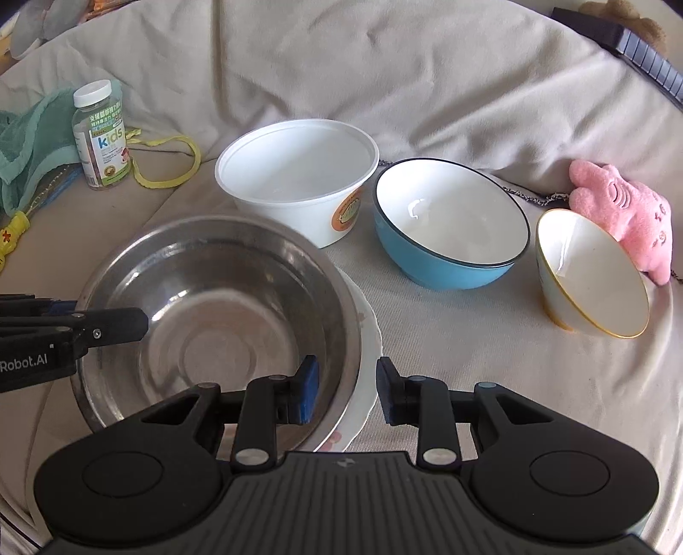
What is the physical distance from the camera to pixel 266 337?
185mm

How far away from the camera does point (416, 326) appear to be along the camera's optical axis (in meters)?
0.264

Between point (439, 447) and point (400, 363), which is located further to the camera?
point (400, 363)

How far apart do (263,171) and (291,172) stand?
36mm

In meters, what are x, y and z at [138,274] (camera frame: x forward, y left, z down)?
(0.167, 0.129, -0.009)

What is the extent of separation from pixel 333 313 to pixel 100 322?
123mm

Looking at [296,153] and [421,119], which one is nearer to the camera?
[296,153]

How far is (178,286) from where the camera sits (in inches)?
7.29

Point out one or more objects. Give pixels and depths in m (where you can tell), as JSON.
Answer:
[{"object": "back cushion", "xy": [384, 64], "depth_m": 0.339}, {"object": "white tub", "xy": [299, 179], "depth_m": 0.346}, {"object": "yellow cord", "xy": [165, 184]}, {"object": "vitamin bottle", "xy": [100, 137], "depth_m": 0.300}, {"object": "steel bowl", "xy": [214, 299], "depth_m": 0.192}, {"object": "green cloth", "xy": [30, 150]}]

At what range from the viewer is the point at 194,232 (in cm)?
17.8

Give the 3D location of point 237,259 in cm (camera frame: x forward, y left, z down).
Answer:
(18.8, 6.8, -1.8)

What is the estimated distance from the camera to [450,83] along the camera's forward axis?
0.340 meters

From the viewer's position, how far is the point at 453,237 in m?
0.315

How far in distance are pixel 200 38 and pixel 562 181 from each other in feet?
1.940

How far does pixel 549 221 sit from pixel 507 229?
56 millimetres

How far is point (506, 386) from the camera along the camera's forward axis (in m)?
0.236

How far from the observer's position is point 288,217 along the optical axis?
24.1 centimetres

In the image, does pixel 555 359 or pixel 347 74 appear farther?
pixel 347 74
